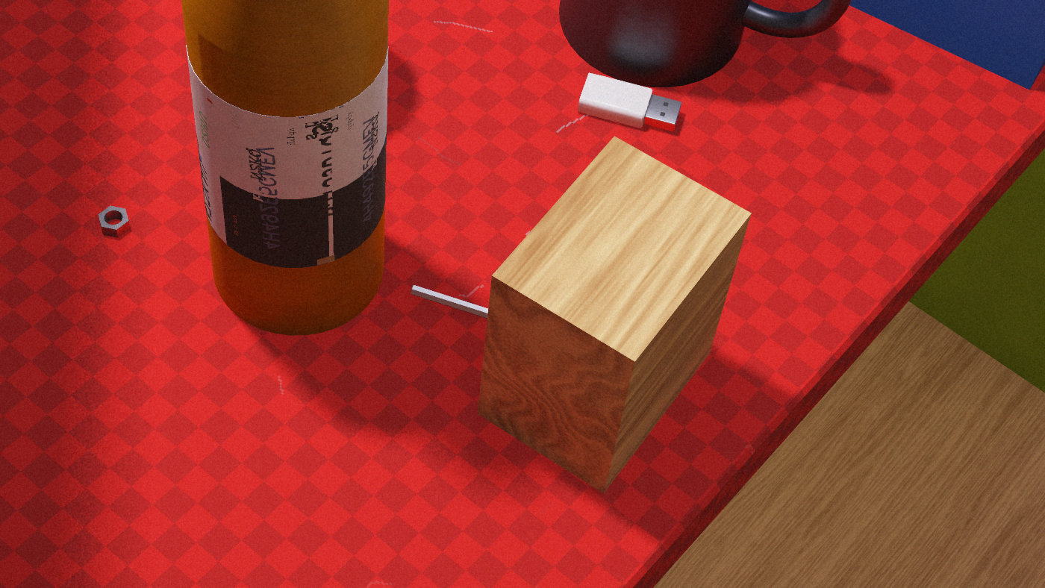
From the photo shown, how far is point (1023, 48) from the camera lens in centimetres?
68.6

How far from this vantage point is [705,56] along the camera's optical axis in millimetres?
677

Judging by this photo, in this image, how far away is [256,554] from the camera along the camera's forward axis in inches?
21.98

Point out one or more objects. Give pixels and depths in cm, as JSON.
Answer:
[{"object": "block", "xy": [607, 311], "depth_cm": 52.4}]

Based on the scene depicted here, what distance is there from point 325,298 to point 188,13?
126 millimetres

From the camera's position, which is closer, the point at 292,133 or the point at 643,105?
the point at 292,133

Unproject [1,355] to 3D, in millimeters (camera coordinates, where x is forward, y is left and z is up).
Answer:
(593, 175, -21)

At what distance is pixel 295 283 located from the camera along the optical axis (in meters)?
0.581

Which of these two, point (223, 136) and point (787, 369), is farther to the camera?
point (787, 369)

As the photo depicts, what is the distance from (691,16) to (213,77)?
0.701 ft

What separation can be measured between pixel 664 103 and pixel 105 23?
21.8 cm

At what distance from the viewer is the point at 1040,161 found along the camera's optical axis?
61.17 inches

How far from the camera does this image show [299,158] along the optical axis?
0.529 m

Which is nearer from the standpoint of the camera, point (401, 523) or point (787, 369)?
point (401, 523)

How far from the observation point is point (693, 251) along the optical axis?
0.539m

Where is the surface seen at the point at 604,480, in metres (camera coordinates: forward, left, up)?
(0.574, -0.027, -0.061)

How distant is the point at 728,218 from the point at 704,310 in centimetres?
3.4

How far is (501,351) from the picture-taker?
556 millimetres
